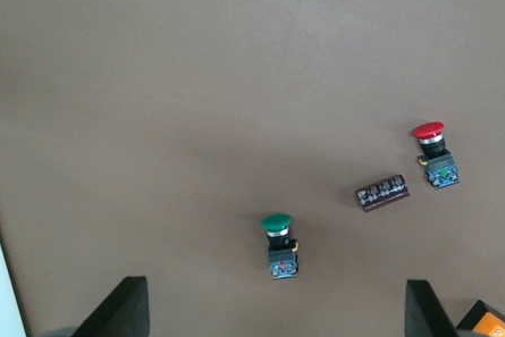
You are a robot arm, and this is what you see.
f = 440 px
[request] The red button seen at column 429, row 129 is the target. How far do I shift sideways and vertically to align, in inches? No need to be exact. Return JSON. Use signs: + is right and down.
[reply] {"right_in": 6, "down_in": -1}
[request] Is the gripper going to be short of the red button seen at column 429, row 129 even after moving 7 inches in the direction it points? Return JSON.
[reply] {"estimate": true}
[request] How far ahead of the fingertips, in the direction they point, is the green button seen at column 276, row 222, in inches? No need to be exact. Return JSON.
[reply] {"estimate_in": 15}
